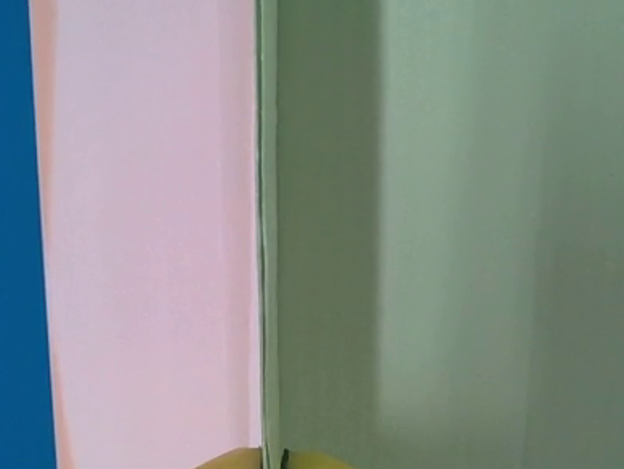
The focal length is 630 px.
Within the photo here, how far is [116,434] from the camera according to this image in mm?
396

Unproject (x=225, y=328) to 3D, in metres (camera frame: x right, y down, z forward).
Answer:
(-0.058, 0.062, 0.413)

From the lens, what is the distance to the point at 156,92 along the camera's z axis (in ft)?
1.224

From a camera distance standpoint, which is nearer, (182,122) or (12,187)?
(12,187)

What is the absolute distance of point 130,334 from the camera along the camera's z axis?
0.390 metres

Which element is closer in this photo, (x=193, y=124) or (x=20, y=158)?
(x=20, y=158)

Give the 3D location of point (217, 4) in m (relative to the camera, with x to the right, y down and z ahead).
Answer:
(-0.057, -0.138, 0.378)

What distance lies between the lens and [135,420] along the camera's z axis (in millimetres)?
400

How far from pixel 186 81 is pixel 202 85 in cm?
1.0

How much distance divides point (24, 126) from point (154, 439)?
0.214 metres

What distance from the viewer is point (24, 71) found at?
13.53 inches

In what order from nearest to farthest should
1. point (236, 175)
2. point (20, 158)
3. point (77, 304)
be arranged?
point (20, 158), point (77, 304), point (236, 175)

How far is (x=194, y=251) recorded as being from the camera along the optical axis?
39.8 cm

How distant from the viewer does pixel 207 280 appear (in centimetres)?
40.4

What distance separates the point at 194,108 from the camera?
383 millimetres

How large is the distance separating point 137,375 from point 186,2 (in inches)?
9.11

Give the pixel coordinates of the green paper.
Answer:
[507, 187]
